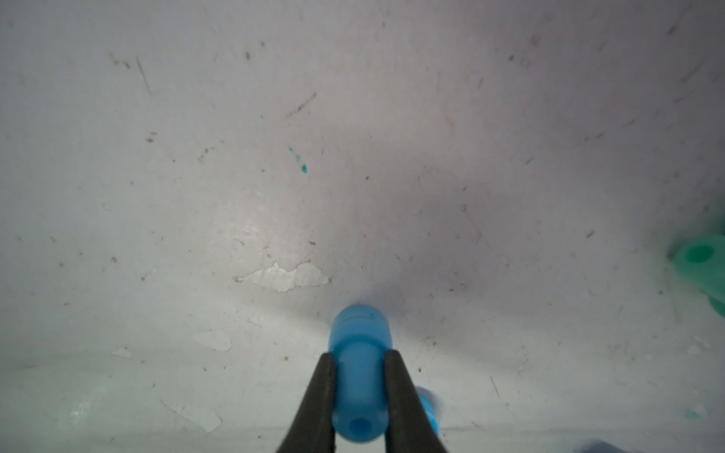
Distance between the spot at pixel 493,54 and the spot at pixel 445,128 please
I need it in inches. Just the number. 1.0
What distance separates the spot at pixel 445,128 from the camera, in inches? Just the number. 3.6
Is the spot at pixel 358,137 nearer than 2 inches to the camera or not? no
